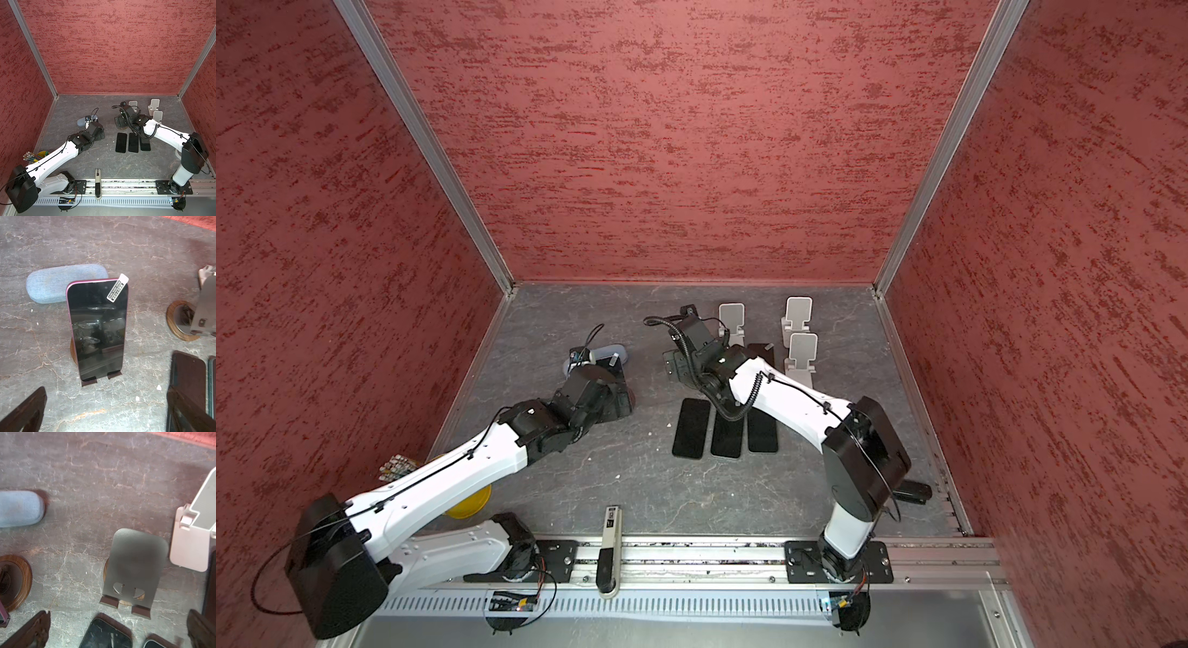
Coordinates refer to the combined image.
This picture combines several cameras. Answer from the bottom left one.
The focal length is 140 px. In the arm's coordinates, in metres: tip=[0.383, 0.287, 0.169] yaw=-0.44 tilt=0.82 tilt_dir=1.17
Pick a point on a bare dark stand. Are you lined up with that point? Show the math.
Bare dark stand: at (136, 566)
Where the gripper would land, going straight down: (117, 607)
Error right in the image: about 0.025 m
Error up in the image: about 0.045 m
Image right, in the arm's axes = (cos(yaw), sin(yaw)) = (cos(-0.44), sin(-0.44)) = (0.905, -0.426)
Image up, in the arm's axes = (-sin(yaw), cos(yaw)) = (0.426, 0.905)
Move = error right * image right + error up * image up = 0.025 * (0.905, -0.426) + 0.045 * (0.426, 0.905) = (0.042, 0.030) m
Target = tip + move = (0.383, 0.287) + (0.042, 0.030) = (0.425, 0.317) m
Distance to move = sqrt(0.042^2 + 0.030^2) = 0.052 m
Lined up (within 0.02 m)? 0.052 >= 0.02, so no
